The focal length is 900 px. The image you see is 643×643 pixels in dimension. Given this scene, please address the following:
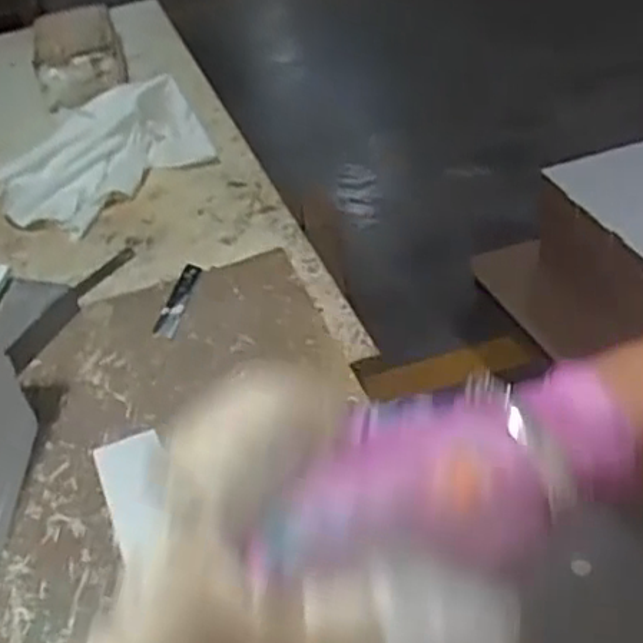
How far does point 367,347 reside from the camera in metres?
0.713

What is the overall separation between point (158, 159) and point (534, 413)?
0.781 metres

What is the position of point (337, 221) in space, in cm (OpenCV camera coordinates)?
(4.6, -28.5, 257.5)

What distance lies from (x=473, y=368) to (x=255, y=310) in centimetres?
145.3

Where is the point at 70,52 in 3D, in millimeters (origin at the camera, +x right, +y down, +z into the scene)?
(-327, -351, 1201)

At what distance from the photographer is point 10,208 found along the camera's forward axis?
0.980 m

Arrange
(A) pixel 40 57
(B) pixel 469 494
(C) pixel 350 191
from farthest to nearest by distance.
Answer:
(C) pixel 350 191 → (A) pixel 40 57 → (B) pixel 469 494

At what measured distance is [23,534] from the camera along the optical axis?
561 mm

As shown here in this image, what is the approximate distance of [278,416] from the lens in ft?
0.878

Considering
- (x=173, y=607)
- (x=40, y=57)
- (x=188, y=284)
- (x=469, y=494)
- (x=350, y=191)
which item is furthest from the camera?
(x=350, y=191)

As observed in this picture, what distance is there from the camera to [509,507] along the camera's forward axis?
30.2 centimetres

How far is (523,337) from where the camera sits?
2159mm

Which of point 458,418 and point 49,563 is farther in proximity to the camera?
point 49,563

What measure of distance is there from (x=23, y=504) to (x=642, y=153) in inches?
69.65

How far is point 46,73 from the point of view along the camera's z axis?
1.198 metres

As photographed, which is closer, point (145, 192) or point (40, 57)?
point (145, 192)

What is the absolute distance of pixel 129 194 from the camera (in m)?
0.979

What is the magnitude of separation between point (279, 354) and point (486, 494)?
39.8 cm

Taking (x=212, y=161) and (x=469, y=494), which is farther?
(x=212, y=161)

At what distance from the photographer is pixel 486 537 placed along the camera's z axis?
0.303 m

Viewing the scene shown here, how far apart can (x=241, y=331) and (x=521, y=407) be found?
0.415 meters

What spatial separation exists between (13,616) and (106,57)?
860 mm

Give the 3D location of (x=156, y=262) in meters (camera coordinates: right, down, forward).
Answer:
(-0.150, -0.053, 0.830)
